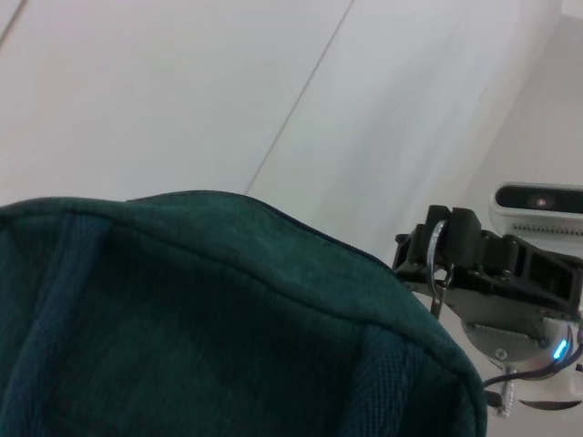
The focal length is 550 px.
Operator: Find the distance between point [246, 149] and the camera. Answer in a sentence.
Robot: Seen from the camera, point [246, 149] lies at a depth of 66.4 cm.
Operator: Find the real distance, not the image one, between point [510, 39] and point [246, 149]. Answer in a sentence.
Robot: Measured point to point, point [510, 39] and point [246, 149] are 94.5 cm apart.
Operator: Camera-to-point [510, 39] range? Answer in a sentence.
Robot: From the lens, point [510, 39] is about 132.7 cm away.
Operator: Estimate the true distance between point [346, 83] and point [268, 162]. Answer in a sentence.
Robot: distance from point [346, 83] to point [268, 162] is roughly 17.4 cm
